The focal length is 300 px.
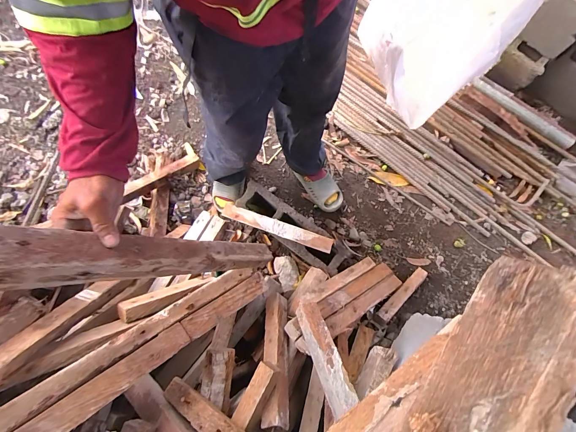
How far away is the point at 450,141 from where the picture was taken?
52.24 inches

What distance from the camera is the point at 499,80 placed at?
1357mm

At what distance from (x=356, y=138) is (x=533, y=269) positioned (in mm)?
1223

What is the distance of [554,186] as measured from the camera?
1375mm

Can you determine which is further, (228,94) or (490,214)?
(490,214)

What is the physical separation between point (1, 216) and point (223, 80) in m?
1.241

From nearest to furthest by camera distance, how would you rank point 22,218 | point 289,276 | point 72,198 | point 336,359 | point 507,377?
point 507,377 → point 72,198 → point 336,359 → point 289,276 → point 22,218

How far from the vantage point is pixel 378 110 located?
1342 mm

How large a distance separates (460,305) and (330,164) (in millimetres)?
740

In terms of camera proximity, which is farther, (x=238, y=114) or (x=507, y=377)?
(x=238, y=114)

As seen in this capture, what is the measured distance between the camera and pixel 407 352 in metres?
0.793

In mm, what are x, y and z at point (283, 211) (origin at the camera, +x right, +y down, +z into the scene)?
(-15, -13, 990)

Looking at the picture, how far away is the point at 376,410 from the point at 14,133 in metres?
1.713

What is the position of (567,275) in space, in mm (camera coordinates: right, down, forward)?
(131, 28, 141)

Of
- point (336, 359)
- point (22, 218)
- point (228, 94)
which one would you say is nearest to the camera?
point (228, 94)

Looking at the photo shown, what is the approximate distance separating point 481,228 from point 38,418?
1464 mm

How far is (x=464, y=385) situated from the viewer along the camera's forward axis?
138mm

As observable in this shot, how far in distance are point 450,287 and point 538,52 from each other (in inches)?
39.33

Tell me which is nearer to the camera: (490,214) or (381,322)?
(381,322)

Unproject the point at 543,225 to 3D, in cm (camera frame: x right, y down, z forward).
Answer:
(109.8, 4.3, 129.8)

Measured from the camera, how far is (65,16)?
0.318 meters

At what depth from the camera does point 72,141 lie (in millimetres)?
374

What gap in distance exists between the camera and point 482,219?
50.27 inches
